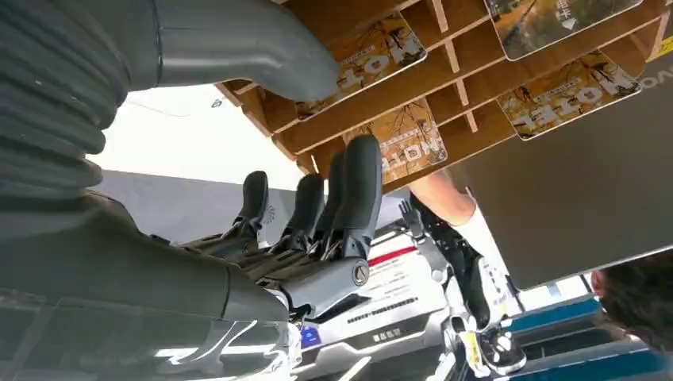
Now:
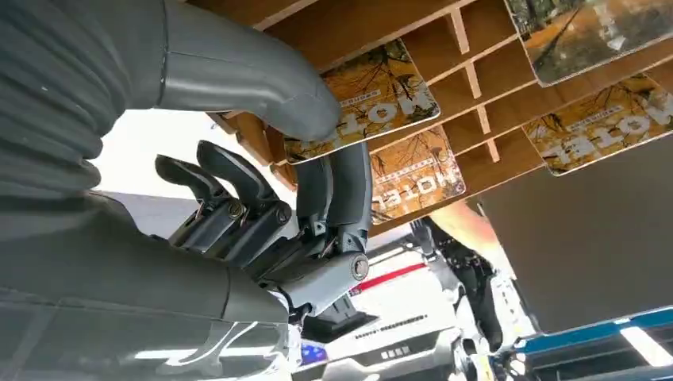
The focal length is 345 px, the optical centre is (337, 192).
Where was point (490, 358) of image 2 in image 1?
[478, 335]
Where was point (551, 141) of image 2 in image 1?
[520, 111]
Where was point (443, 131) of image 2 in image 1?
[426, 103]
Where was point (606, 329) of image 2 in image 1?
[588, 307]
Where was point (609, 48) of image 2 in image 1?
[563, 28]
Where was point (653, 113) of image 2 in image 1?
[605, 85]
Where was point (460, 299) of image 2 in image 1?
[449, 279]
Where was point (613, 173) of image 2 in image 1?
[582, 144]
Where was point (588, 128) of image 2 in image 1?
[552, 99]
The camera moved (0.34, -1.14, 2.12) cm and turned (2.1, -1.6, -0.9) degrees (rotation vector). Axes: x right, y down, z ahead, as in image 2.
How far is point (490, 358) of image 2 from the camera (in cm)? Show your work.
Same point in image 1: (478, 335)
Lens distortion: small
Corrected for the turn = (478, 335) rotated by (-2.1, 1.6, 0.9) degrees = (489, 354)
Disparity in y = 354 - 358 = -4 px, too small to triangulate
Depth by eye: about 176.9 cm
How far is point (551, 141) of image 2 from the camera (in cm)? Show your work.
Same point in image 1: (520, 111)
Lens distortion: small
Corrected for the turn = (520, 111) rotated by (-2.1, 1.6, 0.9) degrees = (532, 126)
Disparity in x = 532 - 551 = -19 px
Pixels from centre = 532 - 337 = 195 px
Depth = (focal length * move right - pixels from centre * move ahead) / disparity = (345 * 0.34 - 195 * 2.12) / (-19) = (117.3 - 413.4) / (-19) = -296.1 / (-19) = 15.6 cm
